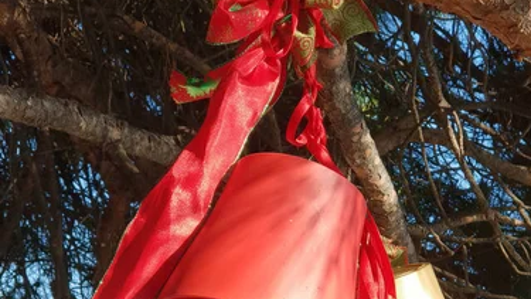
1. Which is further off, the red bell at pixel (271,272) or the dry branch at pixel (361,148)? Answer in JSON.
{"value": "dry branch"}
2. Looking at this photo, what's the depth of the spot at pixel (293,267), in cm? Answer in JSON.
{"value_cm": 116.5}
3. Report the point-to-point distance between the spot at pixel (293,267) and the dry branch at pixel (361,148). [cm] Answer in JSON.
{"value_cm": 41.6}
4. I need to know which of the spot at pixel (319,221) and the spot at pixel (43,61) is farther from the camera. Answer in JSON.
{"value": "spot at pixel (43,61)"}
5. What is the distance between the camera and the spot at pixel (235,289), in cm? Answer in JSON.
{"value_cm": 114.2}
